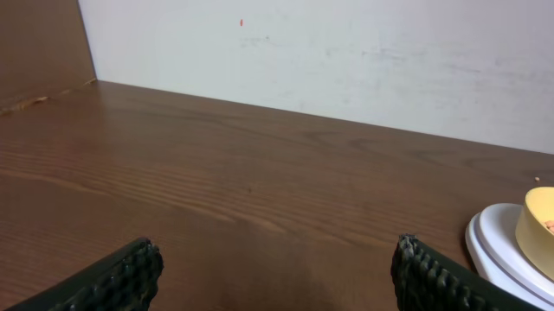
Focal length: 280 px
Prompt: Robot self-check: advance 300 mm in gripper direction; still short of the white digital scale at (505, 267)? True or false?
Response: False

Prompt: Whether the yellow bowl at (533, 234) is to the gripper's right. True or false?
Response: True

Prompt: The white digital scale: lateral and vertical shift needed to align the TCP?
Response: Pointing the fingers straight at the white digital scale calls for a shift of 220 mm right and 143 mm down.

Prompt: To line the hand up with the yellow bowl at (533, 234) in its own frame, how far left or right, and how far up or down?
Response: The sideways and vertical offset from the gripper's axis to the yellow bowl at (533, 234) is 237 mm right and 107 mm down.

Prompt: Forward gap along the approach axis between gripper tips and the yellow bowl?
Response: The forward offset of the yellow bowl from the gripper's fingertips along the tool axis is 130 mm.

